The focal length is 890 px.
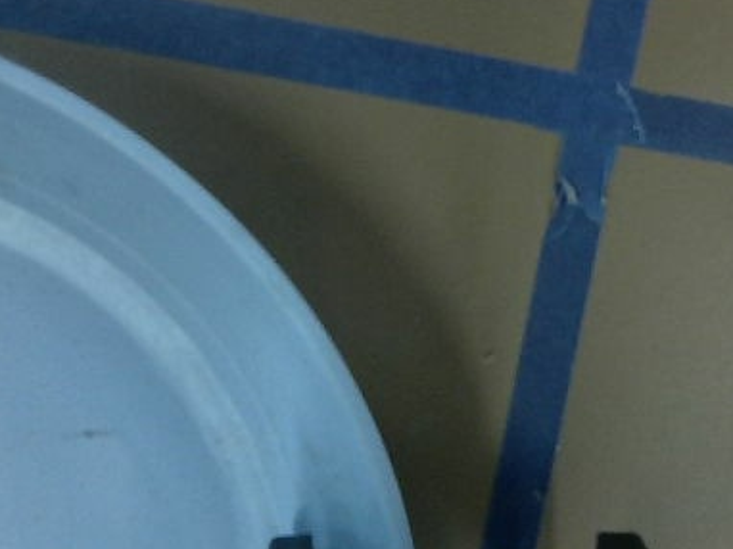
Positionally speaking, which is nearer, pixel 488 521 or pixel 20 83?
pixel 20 83

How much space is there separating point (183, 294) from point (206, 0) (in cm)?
4.9

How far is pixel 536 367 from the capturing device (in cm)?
15.8

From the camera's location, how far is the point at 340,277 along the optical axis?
154mm

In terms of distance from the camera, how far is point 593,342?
0.158m

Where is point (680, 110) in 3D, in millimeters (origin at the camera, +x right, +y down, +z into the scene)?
(54, -28, 153)

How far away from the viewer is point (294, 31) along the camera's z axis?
0.149 metres

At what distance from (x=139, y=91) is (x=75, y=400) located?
0.053 metres

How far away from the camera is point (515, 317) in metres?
0.156

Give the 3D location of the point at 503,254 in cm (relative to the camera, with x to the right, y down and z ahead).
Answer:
(2.4, -0.4, 15.5)

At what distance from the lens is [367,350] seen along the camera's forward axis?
0.156m

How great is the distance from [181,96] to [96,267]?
0.032 meters

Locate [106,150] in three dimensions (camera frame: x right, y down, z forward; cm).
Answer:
(-3.9, -1.9, 13.5)

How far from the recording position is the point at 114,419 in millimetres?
154

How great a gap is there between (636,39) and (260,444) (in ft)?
0.309

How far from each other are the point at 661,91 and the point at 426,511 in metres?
0.084

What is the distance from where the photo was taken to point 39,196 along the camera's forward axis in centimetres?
14.5

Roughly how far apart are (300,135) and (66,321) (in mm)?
50

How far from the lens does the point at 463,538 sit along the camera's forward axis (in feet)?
0.528

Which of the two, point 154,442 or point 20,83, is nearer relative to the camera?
point 20,83
